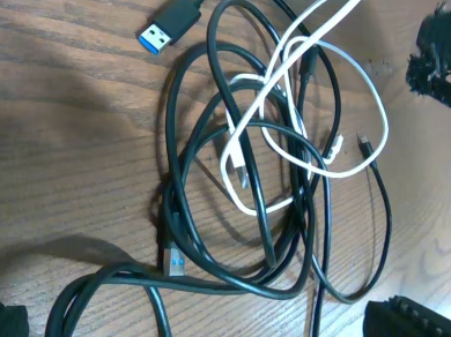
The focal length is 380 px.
To fit around the blue-tipped USB plug at 178,16, the fingers should spread 0.6 in.
Along the camera's viewing axis, the blue-tipped USB plug at 178,16 is 7.7 in out.
